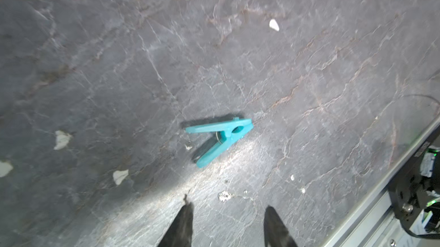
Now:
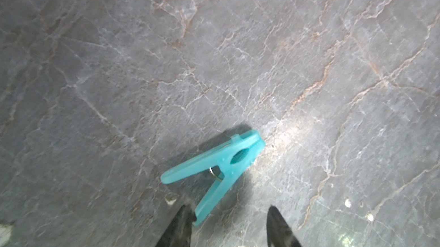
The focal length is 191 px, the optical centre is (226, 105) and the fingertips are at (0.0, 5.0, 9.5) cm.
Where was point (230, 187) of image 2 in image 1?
[227, 148]
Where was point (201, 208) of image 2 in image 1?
[206, 157]
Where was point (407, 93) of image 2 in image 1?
[331, 118]
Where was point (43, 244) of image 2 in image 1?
[91, 155]
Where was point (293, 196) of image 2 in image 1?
[263, 164]
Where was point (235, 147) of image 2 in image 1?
[236, 123]
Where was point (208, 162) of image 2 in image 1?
[218, 127]
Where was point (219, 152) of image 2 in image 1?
[226, 124]
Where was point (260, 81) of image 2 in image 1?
[257, 85]
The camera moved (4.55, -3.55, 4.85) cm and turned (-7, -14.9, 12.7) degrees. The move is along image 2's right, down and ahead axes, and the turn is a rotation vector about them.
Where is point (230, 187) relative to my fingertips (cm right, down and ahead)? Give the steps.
Same point in image 1: (227, 148)
Lens distortion: small
Corrected for the turn = (227, 148) rotated by (7, 14.9, -12.7) degrees = (284, 118)
Parallax in y = 118 - 187 = -69 px
Pixels from centre = 118 - 105 = 13 px
Depth = (focal length * move down - pixels from centre * move ahead) / parallax = (191 * (-3.55) - 13 * 4.85) / (-69) = (-678.05 - 63.05) / (-69) = -741.1 / (-69) = 10.7 cm
Right of the camera: about 0.3 cm
Down from the camera: about 4.3 cm
From the fingertips = (right, down, depth) - fingertips = (0.3, 4.3, 10.7) - (0.0, 5.0, 9.5) = (0.3, -0.7, 1.2) cm
Is that point where the fingertips would close? maybe
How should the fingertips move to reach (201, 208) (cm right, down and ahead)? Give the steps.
Same point in image 1: (206, 157)
Lens distortion: small
Corrected for the turn = (206, 157) rotated by (7, 14.9, -12.7) degrees = (265, 131)
Parallax in y = 131 - 208 = -77 px
Pixels from centre = 131 - 105 = 26 px
Depth = (focal length * move down - pixels from centre * move ahead) / parallax = (191 * (-3.55) - 26 * 4.85) / (-77) = (-678.05 - 126.1) / (-77) = -804.15 / (-77) = 10.4 cm
Right of the camera: about -1.4 cm
Down from the camera: about 5.2 cm
From the fingertips = (right, down, depth) - fingertips = (-1.4, 5.2, 10.4) - (0.0, 5.0, 9.5) = (-1.4, 0.2, 0.9) cm
Is that point where the fingertips would close? maybe
